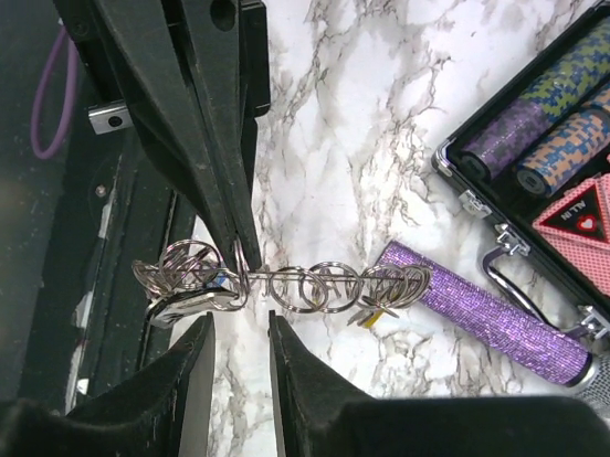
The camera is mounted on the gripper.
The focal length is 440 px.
From the camera's view, the hand is located, with respect to the black tag, on the left.
Looking at the image, the purple glittery tube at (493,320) is positioned relative to the black tag in this vertical direction: down.
The gripper backs away from the purple glittery tube by moving to the left.
